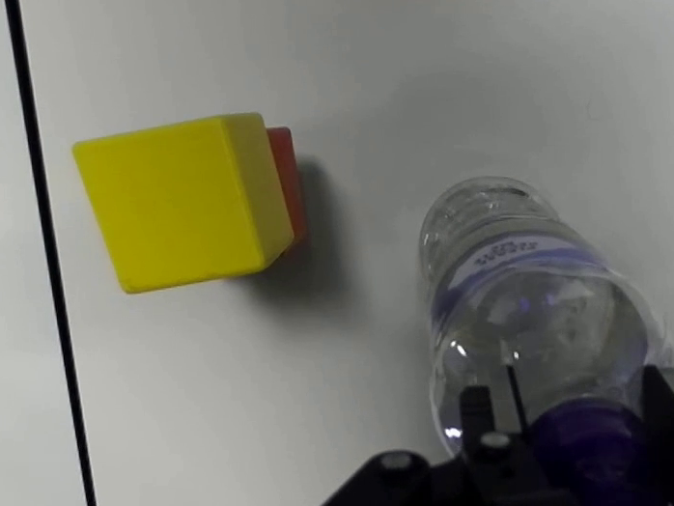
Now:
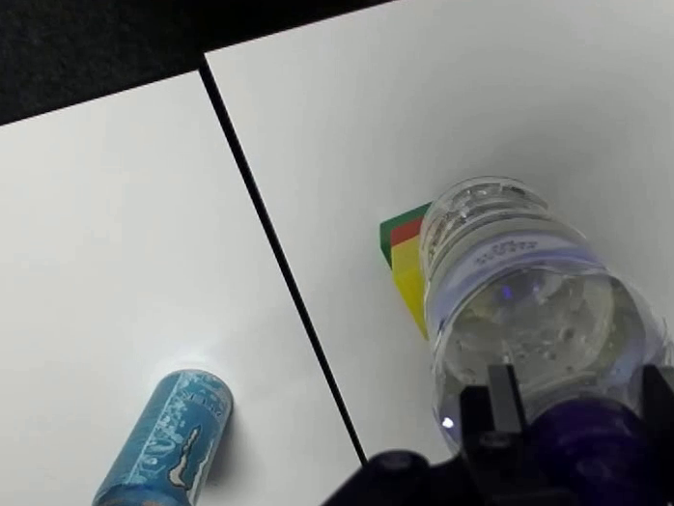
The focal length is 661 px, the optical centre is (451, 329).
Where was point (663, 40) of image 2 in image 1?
[662, 18]
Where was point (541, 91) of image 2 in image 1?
[475, 34]
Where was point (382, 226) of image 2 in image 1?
hidden
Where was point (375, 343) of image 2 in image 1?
[149, 334]
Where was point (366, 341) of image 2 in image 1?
[136, 327]
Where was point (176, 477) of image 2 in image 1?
out of view
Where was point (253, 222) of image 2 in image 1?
[8, 90]
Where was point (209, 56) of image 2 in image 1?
out of view
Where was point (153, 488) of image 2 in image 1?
out of view
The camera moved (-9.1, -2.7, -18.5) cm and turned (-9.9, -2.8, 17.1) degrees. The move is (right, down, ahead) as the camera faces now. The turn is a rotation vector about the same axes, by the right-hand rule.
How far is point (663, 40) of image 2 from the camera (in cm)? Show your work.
In image 1: (662, 18)
Lens distortion: small
With the camera's turn undone = (662, 18) rotated by (9.9, 2.8, -17.1) degrees = (591, -203)
Parallax in y = -203 - 40 = -243 px
Pixels from centre = -203 - 329 = -532 px
Depth = (focal length · move down - pixels from centre · move ahead) / parallax = (661 · (-2.7) - (-532) · (-18.5)) / (-243) = (-1784.7 - 9842) / (-243) = -11626.7 / (-243) = 47.8 cm
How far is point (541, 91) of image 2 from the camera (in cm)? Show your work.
In image 1: (475, 34)
Lens distortion: small
With the camera's turn undone = (475, 34) rotated by (9.9, 2.8, -17.1) degrees = (396, -112)
Parallax in y = -112 - 91 = -203 px
Pixels from centre = -112 - 329 = -441 px
Depth = (focal length · move down - pixels from centre · move ahead) / parallax = (661 · (-2.7) - (-441) · (-18.5)) / (-203) = (-1784.7 - 8158.5) / (-203) = -9943.2 / (-203) = 49.0 cm
